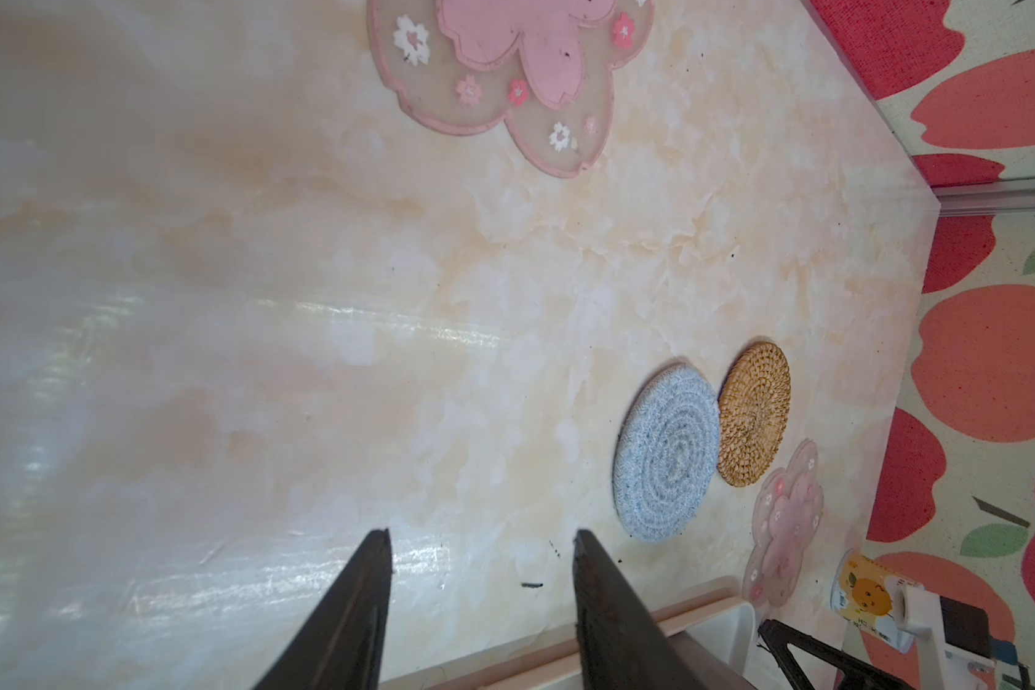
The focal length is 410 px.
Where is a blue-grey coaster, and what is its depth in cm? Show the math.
Pixel: (668, 445)
Opposite edges: (648, 541), (687, 365)
Size in the image = √((687 − 648)² + (541 − 365)²) = 180 px
True size ≈ 10.8 cm
Distance = focal length × true size ÷ size in the image = 410 × 10.8 ÷ 180 = 24.6 cm
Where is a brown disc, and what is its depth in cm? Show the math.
Pixel: (754, 396)
Opposite edges: (753, 483), (755, 342)
Size in the image = √((755 − 753)² + (483 − 342)²) = 141 px
True size ≈ 11.2 cm
Distance = focal length × true size ÷ size in the image = 410 × 11.2 ÷ 141 = 32.6 cm
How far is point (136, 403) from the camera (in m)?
0.121
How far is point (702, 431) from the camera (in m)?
0.280
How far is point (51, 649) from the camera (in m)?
0.117
